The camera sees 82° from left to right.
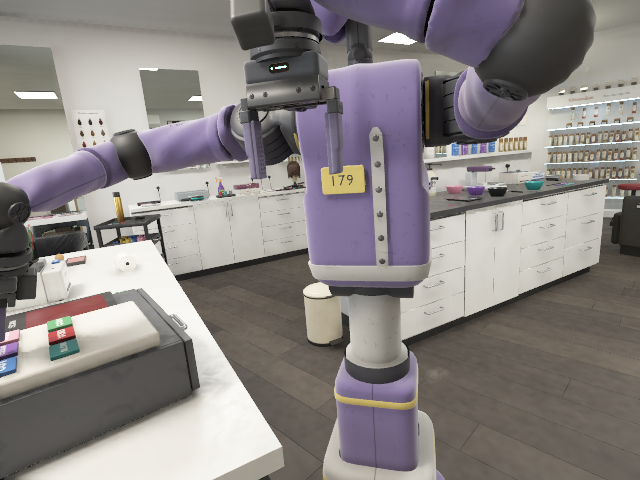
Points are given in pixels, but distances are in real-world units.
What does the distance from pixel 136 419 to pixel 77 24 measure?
4.466m

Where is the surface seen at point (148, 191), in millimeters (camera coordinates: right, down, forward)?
(-1966, -556, 4195)

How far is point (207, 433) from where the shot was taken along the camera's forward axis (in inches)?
20.37

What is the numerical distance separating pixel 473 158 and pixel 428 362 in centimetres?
197.1

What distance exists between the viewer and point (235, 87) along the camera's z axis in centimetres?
449.2

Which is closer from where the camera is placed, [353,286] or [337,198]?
[337,198]

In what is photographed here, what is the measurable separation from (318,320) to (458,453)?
1.113 meters

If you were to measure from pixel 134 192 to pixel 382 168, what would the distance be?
4240 millimetres

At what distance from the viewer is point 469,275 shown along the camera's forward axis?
8.023 ft

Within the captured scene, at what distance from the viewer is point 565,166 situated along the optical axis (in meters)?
5.964

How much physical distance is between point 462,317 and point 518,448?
1.142 m

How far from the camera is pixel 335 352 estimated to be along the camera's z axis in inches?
92.51

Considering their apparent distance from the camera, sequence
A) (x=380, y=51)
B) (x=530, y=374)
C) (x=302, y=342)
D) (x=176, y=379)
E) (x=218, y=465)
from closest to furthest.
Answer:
(x=218, y=465) < (x=176, y=379) < (x=530, y=374) < (x=302, y=342) < (x=380, y=51)

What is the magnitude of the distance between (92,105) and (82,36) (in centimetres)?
65.9

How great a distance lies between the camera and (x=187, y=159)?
0.609 meters

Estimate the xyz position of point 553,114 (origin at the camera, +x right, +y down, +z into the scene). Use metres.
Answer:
(3.777, -2.030, 5.921)

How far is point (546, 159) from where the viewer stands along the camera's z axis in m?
6.117

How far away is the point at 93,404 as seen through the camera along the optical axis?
0.514 meters

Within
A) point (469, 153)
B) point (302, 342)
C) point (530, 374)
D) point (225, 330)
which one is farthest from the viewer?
point (469, 153)

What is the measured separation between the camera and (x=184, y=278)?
4.092m

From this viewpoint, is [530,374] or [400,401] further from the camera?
[530,374]

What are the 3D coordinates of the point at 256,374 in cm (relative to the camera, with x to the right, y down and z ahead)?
(-37.7, 79.9, 217.4)
